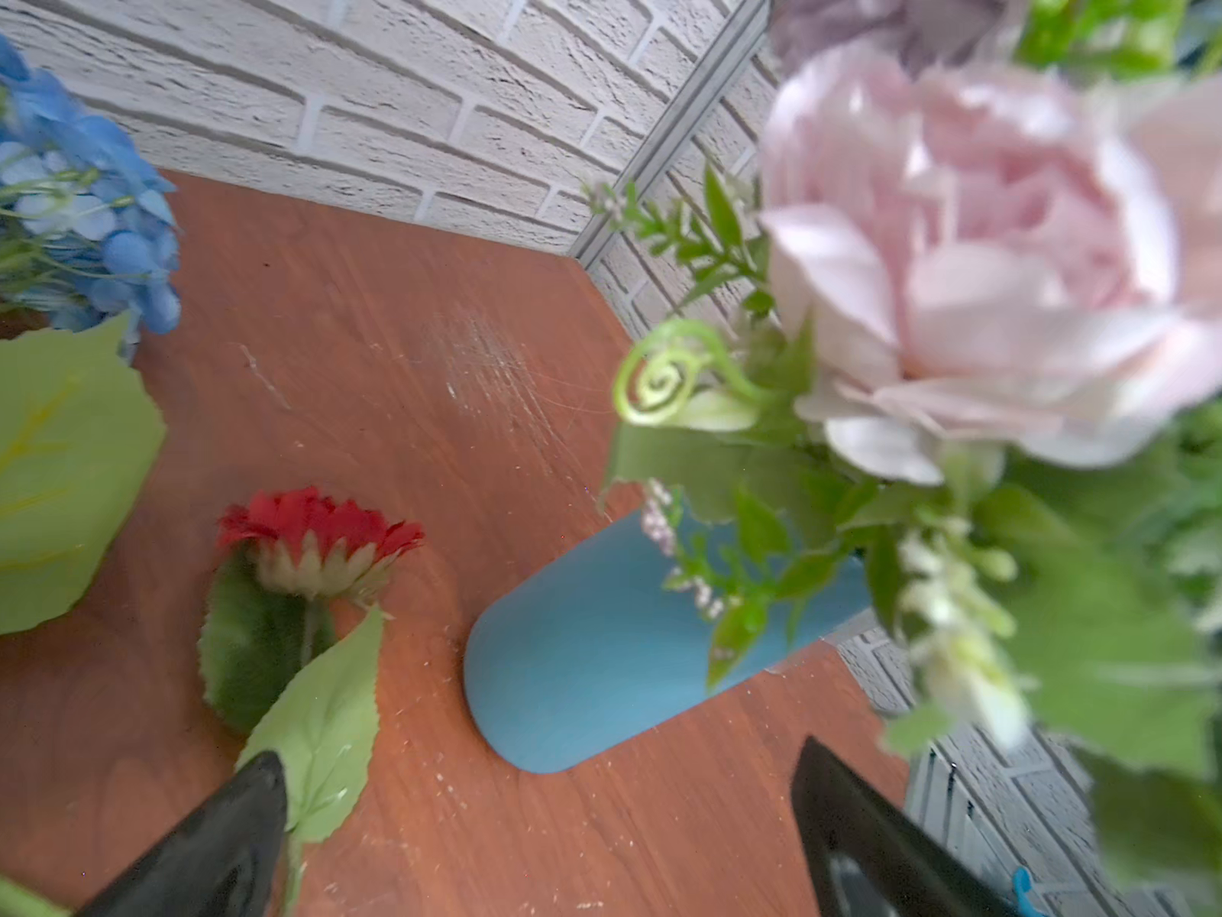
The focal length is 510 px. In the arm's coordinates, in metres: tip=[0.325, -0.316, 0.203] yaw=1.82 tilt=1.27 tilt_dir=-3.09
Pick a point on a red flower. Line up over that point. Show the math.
Red flower: at (323, 545)
Going straight down, the gripper lands at: (286, 896)
Error right in the picture ≈ -0.034 m (measured parallel to the ground, though from here the point appears right of the landing spot)
Error up in the picture ≈ 0.112 m
Picture right, in the arm's axes = (cos(yaw), sin(yaw)) = (cos(1.82), sin(1.82)) = (-0.247, 0.969)
Picture up, in the arm's axes = (-sin(yaw), cos(yaw)) = (-0.969, -0.247)
Move = error right × picture right + error up × picture up = -0.034 × (-0.247, 0.969) + 0.112 × (-0.969, -0.247) = (-0.100, -0.061) m
Target = tip + move = (0.325, -0.316) + (-0.100, -0.061) = (0.225, -0.377) m
Distance to move = √((-0.100)² + (-0.061)²) = 0.117 m
Lined up before moving (within 0.02 m)? 0.117 ≥ 0.02, so no
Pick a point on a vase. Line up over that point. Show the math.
Vase: at (588, 651)
Going straight down, the gripper lands at: (286, 896)
Error right in the picture ≈ 0.084 m
Error up in the picture ≈ 0.080 m
Picture right, in the arm's axes = (cos(yaw), sin(yaw)) = (cos(1.82), sin(1.82)) = (-0.247, 0.969)
Picture up, in the arm's axes = (-sin(yaw), cos(yaw)) = (-0.969, -0.247)
Move = error right × picture right + error up × picture up = 0.084 × (-0.247, 0.969) + 0.080 × (-0.969, -0.247) = (-0.098, 0.062) m
Target = tip + move = (0.325, -0.316) + (-0.098, 0.062) = (0.227, -0.254) m
Distance to move = √((-0.098)² + 0.062²) = 0.116 m
Lined up before moving (within 0.02 m)? 0.116 ≥ 0.02, so no
